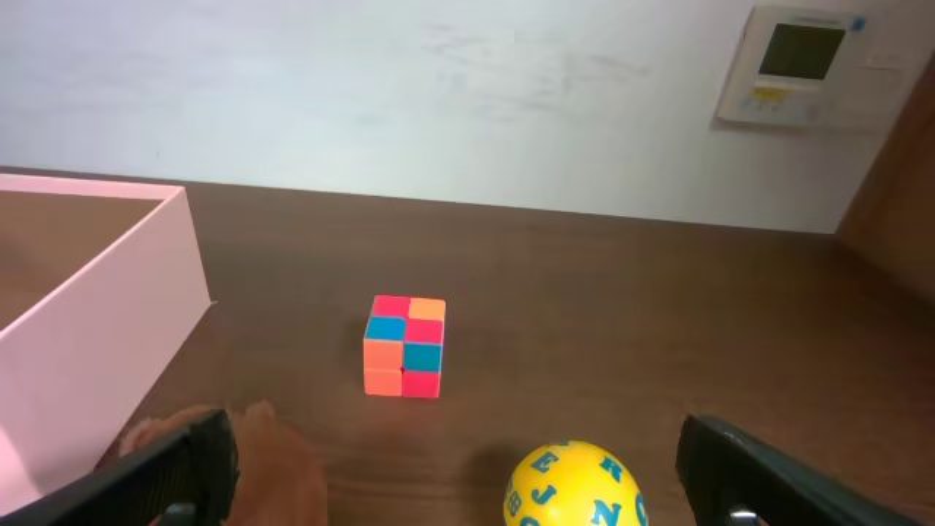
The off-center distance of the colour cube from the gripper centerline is 39 millimeters to the left.
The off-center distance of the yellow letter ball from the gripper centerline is 48 millimeters to the right.
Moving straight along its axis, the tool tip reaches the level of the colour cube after 185 millimeters.
